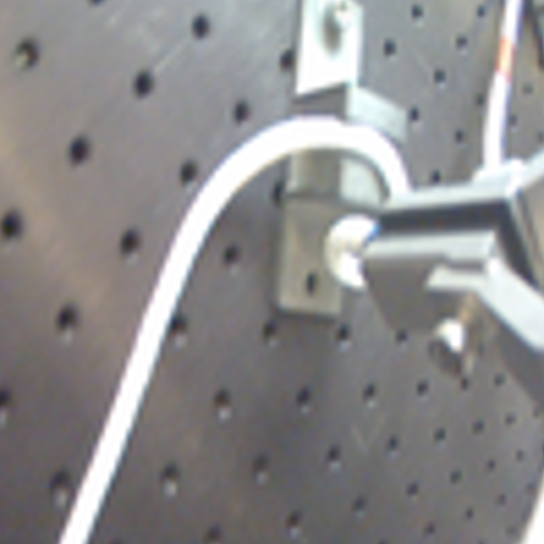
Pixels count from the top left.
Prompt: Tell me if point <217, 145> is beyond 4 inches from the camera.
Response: yes

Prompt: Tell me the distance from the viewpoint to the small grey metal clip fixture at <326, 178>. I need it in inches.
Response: approx. 7.1 inches

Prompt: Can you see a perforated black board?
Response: yes

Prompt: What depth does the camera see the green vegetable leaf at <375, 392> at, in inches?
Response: not in frame

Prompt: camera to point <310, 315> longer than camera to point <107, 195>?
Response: yes

